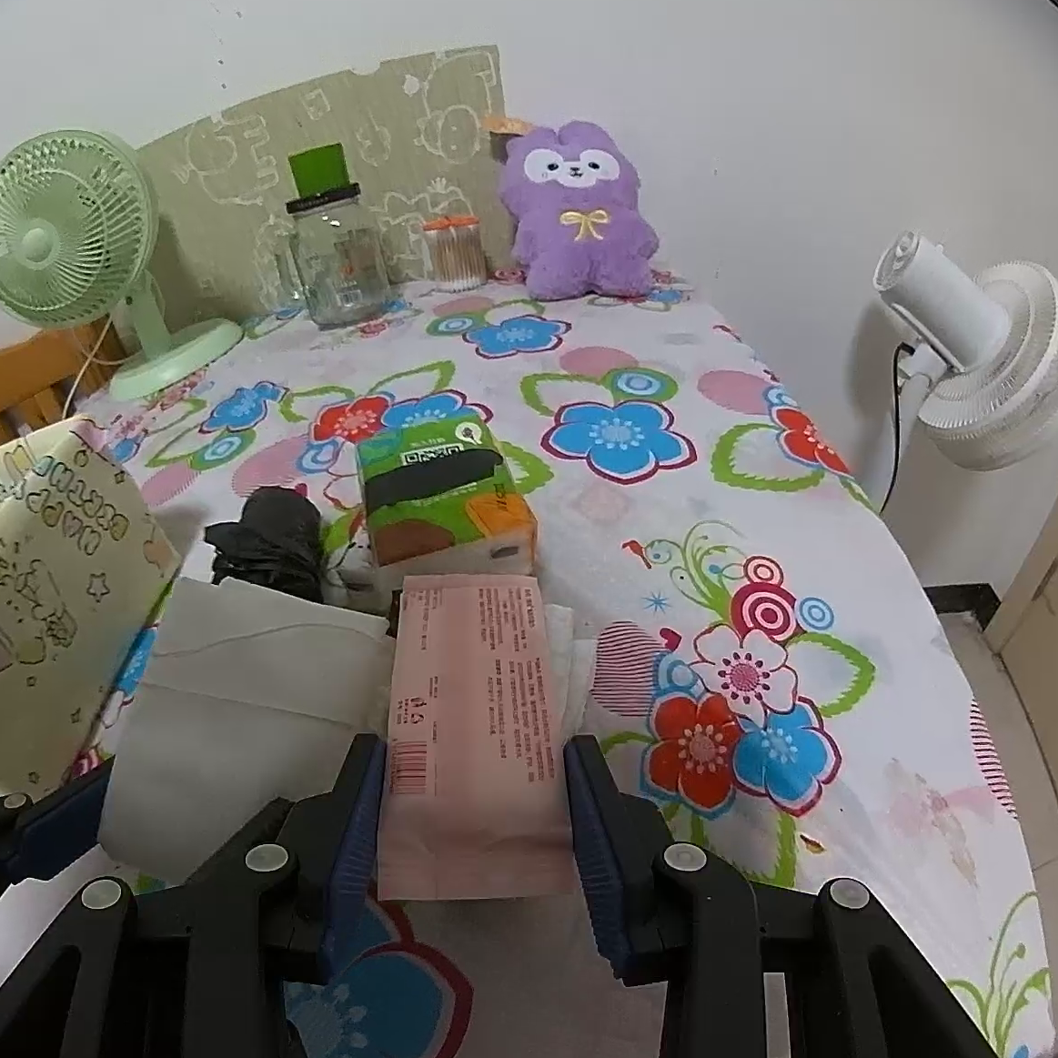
Prompt: Which side edge of the image does the green tissue pack at x=447, y=497 fail to be nearer to than the white pack at x=251, y=697, right or left?
Response: left

Prompt: To have a horizontal scan of the image reach the white pack at x=251, y=697 only after the green tissue pack at x=447, y=497, should it begin at the right or left edge?
Response: right

